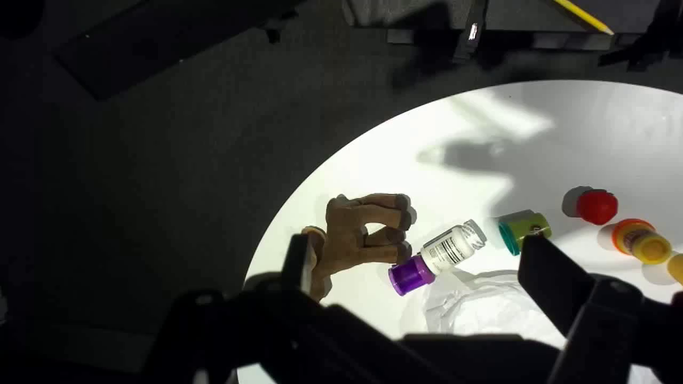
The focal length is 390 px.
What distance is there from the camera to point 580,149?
1.727 ft

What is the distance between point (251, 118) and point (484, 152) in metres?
1.067

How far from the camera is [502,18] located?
495 mm

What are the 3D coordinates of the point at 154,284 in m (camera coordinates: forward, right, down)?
(1.745, -0.842, 0.402)

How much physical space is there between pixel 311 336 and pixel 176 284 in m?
1.820

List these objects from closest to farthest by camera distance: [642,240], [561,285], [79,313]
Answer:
[561,285] < [642,240] < [79,313]

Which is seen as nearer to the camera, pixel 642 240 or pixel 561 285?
pixel 561 285

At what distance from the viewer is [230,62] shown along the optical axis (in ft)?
4.631

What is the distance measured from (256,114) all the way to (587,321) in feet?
4.706

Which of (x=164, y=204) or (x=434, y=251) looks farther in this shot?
(x=164, y=204)

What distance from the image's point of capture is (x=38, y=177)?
173.9cm

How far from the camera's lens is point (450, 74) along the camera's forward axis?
49.57 inches

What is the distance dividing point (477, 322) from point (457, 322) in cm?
3.1

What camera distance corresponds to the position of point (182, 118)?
1.509 meters

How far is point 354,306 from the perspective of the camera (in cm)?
65.7

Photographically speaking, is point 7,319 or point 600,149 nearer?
point 600,149

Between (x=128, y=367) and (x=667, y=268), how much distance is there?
84.44 inches

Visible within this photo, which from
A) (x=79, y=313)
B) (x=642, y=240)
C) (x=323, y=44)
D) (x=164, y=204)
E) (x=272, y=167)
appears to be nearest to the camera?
(x=642, y=240)

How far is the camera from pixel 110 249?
1.751 meters

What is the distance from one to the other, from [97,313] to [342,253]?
71.30 inches

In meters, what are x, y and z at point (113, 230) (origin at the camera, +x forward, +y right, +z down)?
(1.720, -1.010, 0.162)

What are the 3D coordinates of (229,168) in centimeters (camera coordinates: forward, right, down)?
(151.6, -44.1, -9.7)

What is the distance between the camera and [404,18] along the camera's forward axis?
1.726ft
